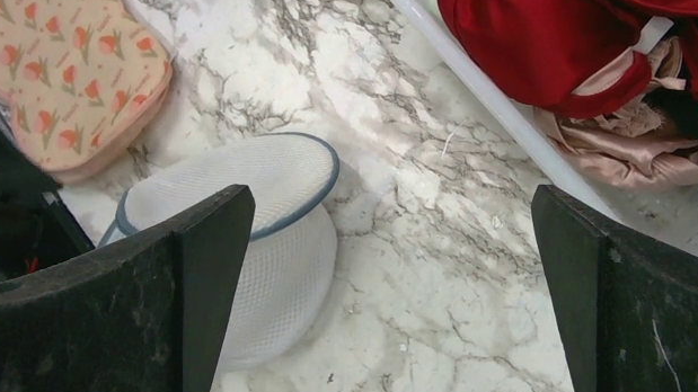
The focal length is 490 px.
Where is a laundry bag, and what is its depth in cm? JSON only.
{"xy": [71, 62], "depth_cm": 54.3}
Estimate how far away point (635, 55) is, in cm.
31.5
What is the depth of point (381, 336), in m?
0.391
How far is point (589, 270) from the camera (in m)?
0.103
